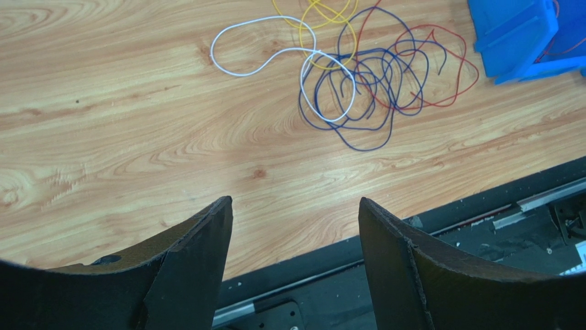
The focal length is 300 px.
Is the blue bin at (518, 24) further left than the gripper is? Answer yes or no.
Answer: no
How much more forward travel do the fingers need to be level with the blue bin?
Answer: About 30.5 cm.
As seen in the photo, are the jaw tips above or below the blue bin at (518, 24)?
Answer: Below.
